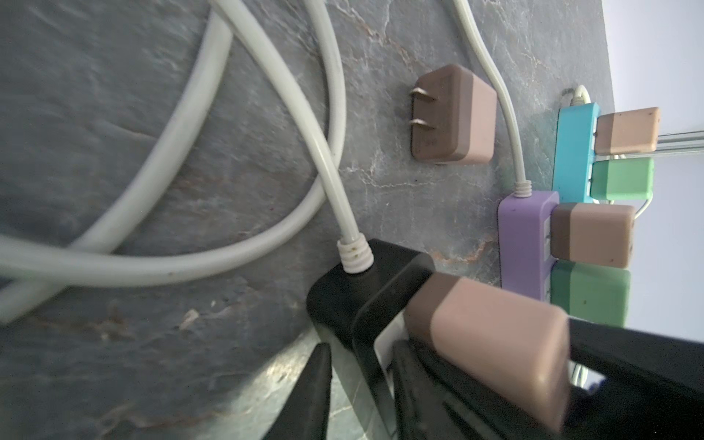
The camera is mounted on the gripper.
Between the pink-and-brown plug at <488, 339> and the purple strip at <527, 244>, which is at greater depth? The purple strip is further.
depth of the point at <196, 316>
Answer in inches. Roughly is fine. About 3 inches.
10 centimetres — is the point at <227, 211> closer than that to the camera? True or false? True
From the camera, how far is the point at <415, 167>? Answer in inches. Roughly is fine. The point at <415, 167> sits about 6 inches away.
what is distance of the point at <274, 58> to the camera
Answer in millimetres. 74 millimetres, roughly.
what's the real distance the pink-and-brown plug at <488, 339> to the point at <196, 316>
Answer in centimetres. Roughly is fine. It comes to 9 centimetres.
